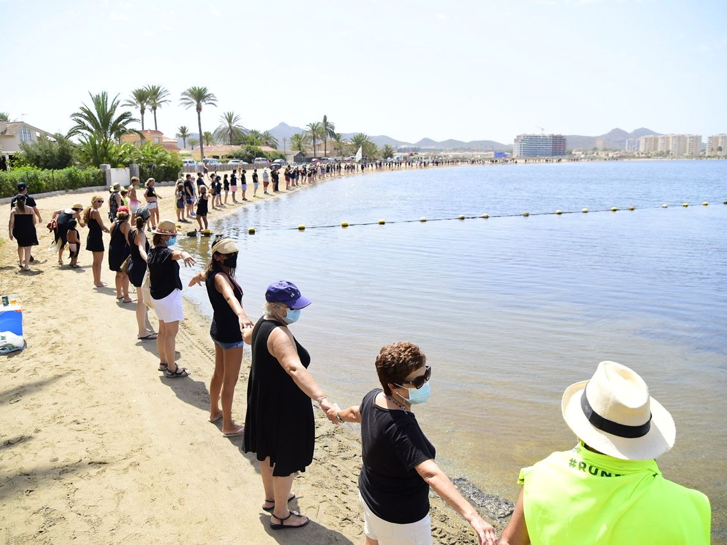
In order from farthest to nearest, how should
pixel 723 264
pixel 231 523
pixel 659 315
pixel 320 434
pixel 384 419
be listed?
pixel 723 264 → pixel 659 315 → pixel 320 434 → pixel 231 523 → pixel 384 419

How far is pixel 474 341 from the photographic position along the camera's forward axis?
876 cm

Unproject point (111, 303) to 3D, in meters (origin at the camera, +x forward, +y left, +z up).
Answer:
(9.58, 4.29, -0.53)

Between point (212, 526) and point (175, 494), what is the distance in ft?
1.69

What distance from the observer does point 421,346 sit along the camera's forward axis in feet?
27.7

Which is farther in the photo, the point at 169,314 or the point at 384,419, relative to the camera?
the point at 169,314

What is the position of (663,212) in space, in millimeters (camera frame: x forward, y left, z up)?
(32419, -17285, 3479)

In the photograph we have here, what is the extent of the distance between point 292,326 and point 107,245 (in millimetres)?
8973

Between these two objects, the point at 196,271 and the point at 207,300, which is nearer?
the point at 207,300

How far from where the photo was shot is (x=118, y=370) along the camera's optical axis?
6.75 metres

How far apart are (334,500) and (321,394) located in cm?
172

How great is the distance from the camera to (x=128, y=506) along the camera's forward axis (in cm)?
417

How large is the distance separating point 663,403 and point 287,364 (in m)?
5.42

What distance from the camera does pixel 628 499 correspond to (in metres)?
1.82

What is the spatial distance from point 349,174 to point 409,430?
7694 centimetres

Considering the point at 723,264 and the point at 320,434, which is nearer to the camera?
the point at 320,434

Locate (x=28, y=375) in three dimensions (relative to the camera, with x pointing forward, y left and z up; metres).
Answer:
(6.40, 3.80, -1.17)

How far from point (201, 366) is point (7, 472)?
2.73 metres

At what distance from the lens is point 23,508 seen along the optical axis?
408 centimetres

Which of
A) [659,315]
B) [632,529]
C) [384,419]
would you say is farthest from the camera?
[659,315]

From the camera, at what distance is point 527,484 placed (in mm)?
2070

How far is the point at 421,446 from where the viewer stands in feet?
8.52

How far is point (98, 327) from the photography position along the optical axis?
826cm
